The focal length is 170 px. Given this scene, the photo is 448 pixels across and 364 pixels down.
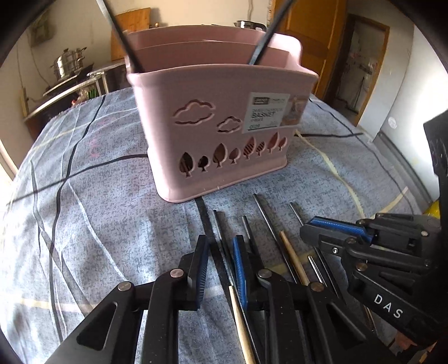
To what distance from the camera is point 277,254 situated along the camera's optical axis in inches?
4.86

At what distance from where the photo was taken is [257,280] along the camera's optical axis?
0.253 feet

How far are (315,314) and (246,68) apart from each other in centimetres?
12.8

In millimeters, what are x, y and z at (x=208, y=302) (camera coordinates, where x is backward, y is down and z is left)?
(-100, 72, 9)

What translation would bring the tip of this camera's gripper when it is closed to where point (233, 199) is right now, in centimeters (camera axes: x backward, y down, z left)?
(-1.9, -3.1, -1.1)

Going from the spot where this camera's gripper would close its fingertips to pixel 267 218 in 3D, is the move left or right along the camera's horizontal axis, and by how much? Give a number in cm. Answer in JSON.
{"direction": "right", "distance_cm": 3.8}

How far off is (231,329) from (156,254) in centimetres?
7.6

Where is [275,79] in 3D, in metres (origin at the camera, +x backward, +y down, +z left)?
(-0.093, -0.079, -0.036)

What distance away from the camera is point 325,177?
17.5 cm

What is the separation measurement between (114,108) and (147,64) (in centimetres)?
24.7

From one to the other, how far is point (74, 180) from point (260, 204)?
21.1 cm

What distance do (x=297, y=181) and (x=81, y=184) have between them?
24.0cm

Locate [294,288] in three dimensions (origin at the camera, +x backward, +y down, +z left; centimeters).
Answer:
(-7.1, 4.6, -3.6)

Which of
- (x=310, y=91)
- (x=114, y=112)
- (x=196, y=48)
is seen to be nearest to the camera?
(x=196, y=48)

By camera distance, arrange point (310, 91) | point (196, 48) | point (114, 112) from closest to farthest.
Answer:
point (196, 48) → point (310, 91) → point (114, 112)

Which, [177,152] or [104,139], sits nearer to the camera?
[177,152]

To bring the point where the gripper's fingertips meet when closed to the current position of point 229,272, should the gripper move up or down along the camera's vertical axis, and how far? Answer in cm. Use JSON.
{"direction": "down", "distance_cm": 2.0}

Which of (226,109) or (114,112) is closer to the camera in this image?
(226,109)

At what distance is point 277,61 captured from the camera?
4.74 inches

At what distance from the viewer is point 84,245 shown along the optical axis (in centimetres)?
11.0

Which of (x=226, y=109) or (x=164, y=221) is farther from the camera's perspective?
(x=164, y=221)

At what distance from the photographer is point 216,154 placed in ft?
0.435

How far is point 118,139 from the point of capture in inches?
7.53

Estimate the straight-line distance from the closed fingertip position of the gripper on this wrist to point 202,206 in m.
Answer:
0.034

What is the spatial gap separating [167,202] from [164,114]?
7.9cm

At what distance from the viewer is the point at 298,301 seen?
6.4 cm

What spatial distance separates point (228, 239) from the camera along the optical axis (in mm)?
128
